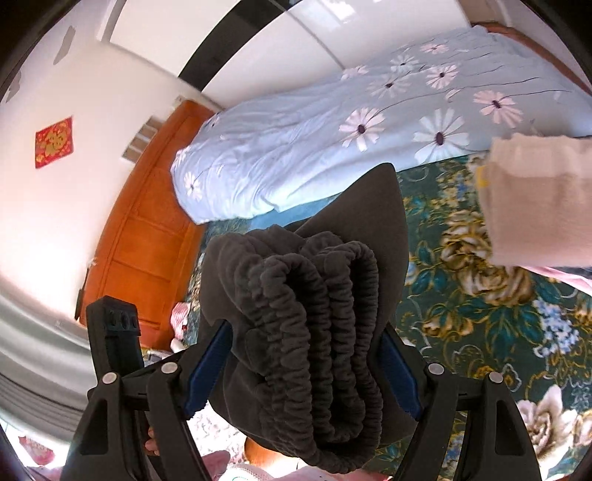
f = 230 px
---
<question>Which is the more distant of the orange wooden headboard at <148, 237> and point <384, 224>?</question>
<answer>I'd go with the orange wooden headboard at <148, 237>.</answer>
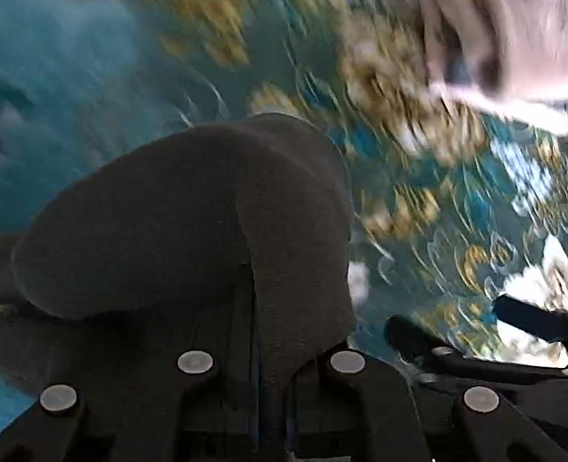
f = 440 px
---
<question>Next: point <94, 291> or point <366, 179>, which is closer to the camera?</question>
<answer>Should be point <94, 291>.</answer>
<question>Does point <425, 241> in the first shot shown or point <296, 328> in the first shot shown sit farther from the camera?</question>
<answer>Point <425, 241> in the first shot shown is the more distant one.</answer>
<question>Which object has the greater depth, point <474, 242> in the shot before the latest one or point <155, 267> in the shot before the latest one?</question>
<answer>point <155, 267> in the shot before the latest one</answer>
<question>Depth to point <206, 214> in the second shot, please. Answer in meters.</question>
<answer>About 0.124 m from the camera.</answer>
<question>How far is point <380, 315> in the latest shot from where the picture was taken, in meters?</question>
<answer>0.475 m from the camera.</answer>
